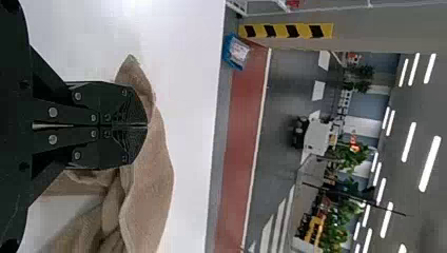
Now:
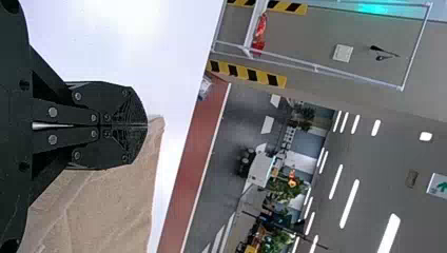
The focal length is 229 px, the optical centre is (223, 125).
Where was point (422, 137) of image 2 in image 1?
out of view
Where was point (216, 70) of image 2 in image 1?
[252, 34]
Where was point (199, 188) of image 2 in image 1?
[254, 162]
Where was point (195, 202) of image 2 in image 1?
[252, 176]
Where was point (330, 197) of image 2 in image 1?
[403, 160]
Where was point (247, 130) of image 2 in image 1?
[296, 98]
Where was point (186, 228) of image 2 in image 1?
[246, 201]
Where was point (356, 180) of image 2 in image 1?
[436, 137]
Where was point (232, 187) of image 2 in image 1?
[288, 159]
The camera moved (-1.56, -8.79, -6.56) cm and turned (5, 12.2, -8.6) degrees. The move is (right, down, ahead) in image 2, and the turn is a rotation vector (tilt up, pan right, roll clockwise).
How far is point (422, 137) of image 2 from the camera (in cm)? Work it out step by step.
In image 1: out of view, so can't triangulate
Estimated depth ≈ 328.1 cm
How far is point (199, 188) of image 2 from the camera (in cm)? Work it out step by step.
In image 1: (254, 162)
Lens distortion: small
With the camera's turn undone = (254, 162) rotated by (-5, -12.2, 8.6) degrees = (198, 183)
Shift in y = 183 − 188 = -5 px, too small to triangulate
Estimated depth ≈ 319.1 cm
